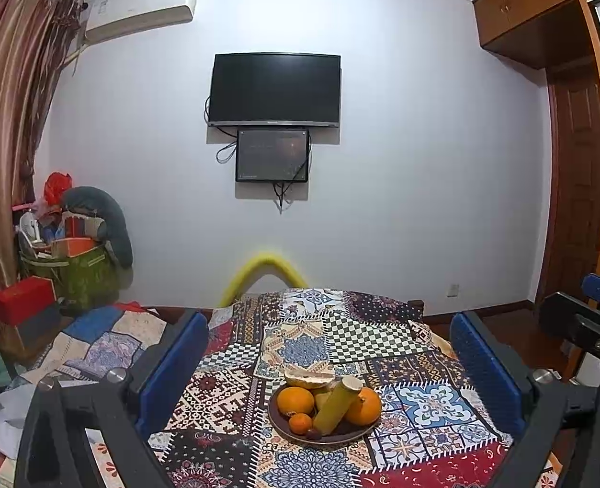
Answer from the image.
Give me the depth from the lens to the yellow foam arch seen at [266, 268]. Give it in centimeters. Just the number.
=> 171.7
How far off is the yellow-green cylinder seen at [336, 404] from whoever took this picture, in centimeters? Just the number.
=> 39.5
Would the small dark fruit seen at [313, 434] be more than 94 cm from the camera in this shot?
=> no
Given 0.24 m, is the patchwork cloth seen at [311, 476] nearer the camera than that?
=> no
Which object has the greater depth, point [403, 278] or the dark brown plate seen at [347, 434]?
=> point [403, 278]
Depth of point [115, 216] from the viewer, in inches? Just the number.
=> 59.0
